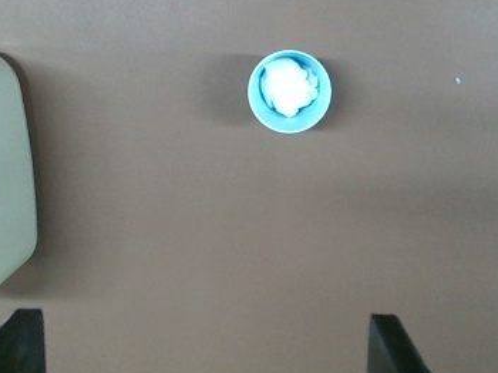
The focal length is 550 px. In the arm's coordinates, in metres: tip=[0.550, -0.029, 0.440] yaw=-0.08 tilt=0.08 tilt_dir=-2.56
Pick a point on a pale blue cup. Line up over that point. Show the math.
Pale blue cup: pixel (312, 114)
Where the gripper would land: (259, 136)
Offset right in the image ≈ 0.053 m
Offset up in the image ≈ 0.029 m
Image right, in the arm's axes = (cos(yaw), sin(yaw)) = (cos(-0.08), sin(-0.08)) = (0.997, -0.080)
Image up, in the arm's axes = (-sin(yaw), cos(yaw)) = (0.080, 0.997)
Move = offset right × image right + offset up × image up = 0.053 × (0.997, -0.080) + 0.029 × (0.080, 0.997) = (0.055, 0.025) m
New position = tip + move = (0.550, -0.029) + (0.055, 0.025) = (0.605, -0.004) m
Length of the move = √(0.055² + 0.025²) = 0.060 m
Lined up before moving (within 0.02 m)? 0.060 ≥ 0.02, so no
